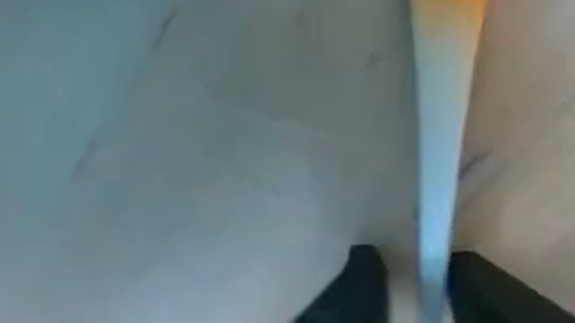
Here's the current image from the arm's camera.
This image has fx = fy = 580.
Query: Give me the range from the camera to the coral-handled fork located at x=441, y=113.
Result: 76 mm
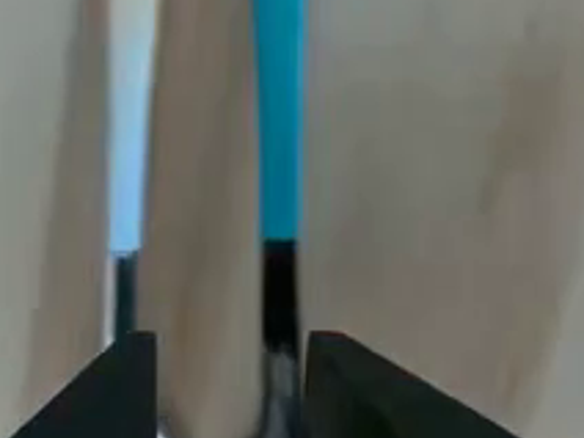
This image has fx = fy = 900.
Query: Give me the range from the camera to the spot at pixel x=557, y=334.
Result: 122 mm
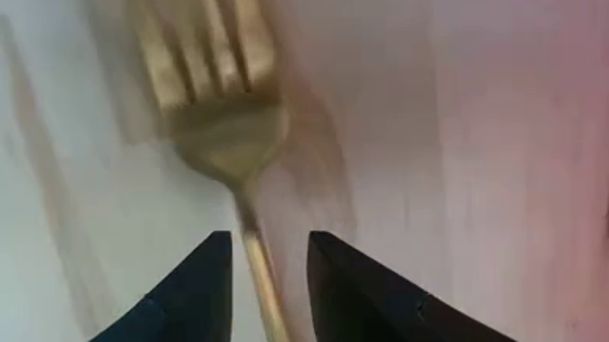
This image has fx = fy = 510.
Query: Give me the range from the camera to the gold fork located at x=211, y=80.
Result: 110 mm
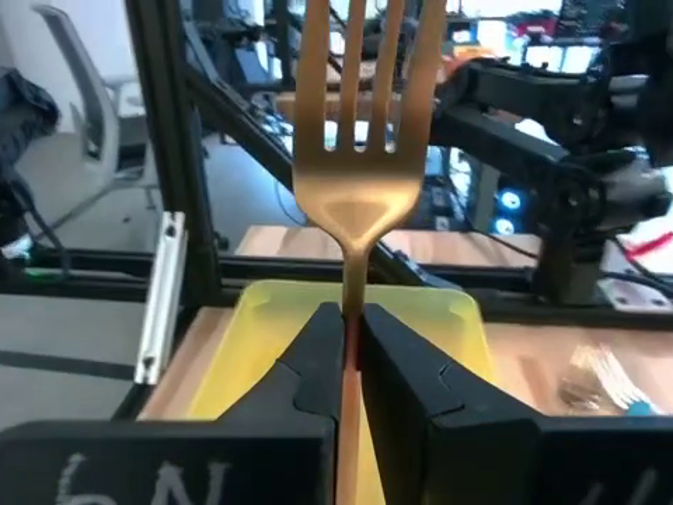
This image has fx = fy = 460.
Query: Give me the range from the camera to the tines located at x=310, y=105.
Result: 98 mm
